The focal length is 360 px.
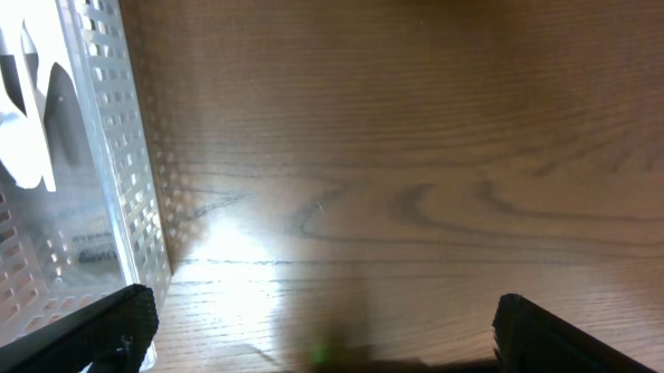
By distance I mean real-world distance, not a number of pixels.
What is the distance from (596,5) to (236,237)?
0.35 meters

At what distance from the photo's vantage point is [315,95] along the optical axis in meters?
0.28

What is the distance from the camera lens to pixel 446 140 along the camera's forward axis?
0.31 metres

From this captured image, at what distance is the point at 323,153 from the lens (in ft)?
0.98

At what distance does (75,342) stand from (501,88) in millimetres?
323

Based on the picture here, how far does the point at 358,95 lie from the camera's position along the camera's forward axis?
289 mm

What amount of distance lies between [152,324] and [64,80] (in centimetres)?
23.4

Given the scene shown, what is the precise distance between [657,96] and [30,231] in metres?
0.54

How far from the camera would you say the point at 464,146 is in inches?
12.38

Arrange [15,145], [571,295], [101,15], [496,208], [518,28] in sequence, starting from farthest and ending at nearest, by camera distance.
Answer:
[571,295], [496,208], [518,28], [15,145], [101,15]

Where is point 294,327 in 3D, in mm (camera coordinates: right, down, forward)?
(-36, 134, 342)

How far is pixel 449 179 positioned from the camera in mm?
321

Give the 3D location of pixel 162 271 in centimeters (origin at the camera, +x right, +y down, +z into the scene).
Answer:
(-13.5, 6.8, 28.4)

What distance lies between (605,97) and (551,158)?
0.220 feet

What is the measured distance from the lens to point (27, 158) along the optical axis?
0.828 feet

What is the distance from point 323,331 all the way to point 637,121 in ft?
1.14

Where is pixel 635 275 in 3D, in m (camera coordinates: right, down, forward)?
(0.316, 0.092, 0.384)

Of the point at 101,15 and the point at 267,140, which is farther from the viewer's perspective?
the point at 267,140

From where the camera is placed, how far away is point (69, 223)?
0.918 feet

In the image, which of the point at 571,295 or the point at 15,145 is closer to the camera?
the point at 15,145

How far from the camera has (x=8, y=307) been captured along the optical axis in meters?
0.26

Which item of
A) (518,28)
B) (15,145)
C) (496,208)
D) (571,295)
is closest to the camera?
(15,145)
